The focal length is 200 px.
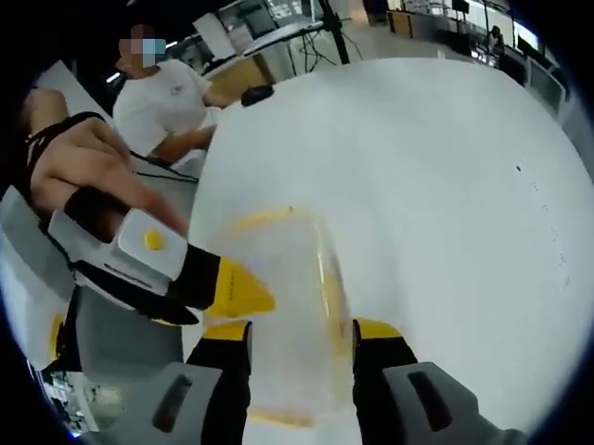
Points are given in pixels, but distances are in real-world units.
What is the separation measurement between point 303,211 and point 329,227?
0.041m

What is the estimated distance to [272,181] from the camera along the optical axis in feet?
0.949

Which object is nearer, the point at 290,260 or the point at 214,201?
the point at 290,260

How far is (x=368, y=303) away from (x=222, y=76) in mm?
1976

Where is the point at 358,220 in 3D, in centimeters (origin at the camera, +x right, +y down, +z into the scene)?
(6.7, -1.0, 22.0)

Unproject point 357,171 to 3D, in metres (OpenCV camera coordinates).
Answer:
(0.077, -0.077, 0.249)

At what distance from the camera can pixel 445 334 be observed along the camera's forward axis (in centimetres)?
13.6

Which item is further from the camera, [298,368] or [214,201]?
[214,201]

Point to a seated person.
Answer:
(166, 106)

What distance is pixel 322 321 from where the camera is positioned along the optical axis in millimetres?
186

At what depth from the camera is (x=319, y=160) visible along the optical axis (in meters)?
0.277

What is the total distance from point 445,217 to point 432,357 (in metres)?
0.156

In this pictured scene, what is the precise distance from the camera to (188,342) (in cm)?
21.9

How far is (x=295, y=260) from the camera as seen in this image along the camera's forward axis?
224 mm

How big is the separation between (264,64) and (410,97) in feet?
6.063

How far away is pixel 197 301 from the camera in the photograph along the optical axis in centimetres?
6.7

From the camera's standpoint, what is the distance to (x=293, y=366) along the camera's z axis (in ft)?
0.564

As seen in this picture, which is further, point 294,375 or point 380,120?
point 380,120
